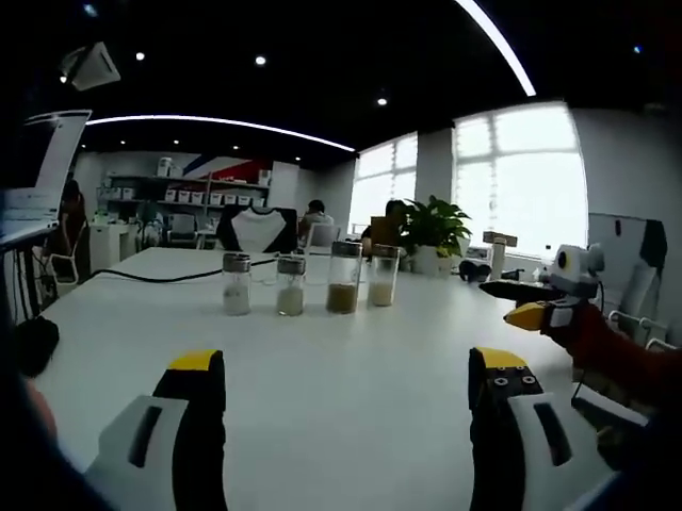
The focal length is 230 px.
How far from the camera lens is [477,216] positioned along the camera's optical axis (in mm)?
2263

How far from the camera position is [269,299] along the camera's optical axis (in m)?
0.394

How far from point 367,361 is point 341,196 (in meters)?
4.700

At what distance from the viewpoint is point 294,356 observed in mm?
220

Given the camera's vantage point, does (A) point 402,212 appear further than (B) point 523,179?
No

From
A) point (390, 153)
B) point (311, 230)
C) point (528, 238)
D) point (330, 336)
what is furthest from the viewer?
point (390, 153)

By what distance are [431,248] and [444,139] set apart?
7.958 ft

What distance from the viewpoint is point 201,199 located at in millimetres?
3877

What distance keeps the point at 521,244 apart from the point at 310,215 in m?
2.519

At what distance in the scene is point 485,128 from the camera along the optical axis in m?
2.064

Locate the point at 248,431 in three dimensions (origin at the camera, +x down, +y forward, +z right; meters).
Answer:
(0.118, 0.103, -0.066)

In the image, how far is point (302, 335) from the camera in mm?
271

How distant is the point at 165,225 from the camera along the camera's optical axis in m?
3.276

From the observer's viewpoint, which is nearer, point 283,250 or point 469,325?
point 469,325

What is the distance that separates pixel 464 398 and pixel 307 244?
2563 mm

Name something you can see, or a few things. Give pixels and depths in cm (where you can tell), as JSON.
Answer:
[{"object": "plant", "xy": [435, 226], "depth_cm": 92.6}, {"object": "cable", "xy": [148, 279]}, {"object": "table", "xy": [319, 383], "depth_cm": 17.8}]

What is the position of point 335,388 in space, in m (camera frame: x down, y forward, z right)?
(0.119, 0.174, -0.012)

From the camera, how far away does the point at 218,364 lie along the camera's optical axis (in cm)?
8.9
